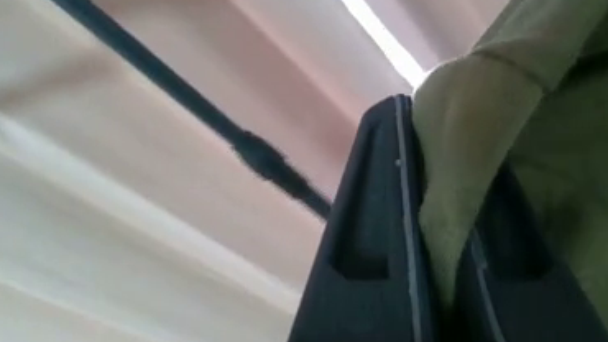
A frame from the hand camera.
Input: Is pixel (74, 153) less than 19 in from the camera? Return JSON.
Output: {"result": false}
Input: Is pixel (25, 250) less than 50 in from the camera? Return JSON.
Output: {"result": true}
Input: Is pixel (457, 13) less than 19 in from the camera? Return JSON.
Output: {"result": false}
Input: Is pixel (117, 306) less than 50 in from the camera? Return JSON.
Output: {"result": true}
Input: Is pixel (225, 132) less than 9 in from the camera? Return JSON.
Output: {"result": false}
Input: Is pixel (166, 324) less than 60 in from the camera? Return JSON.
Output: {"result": true}
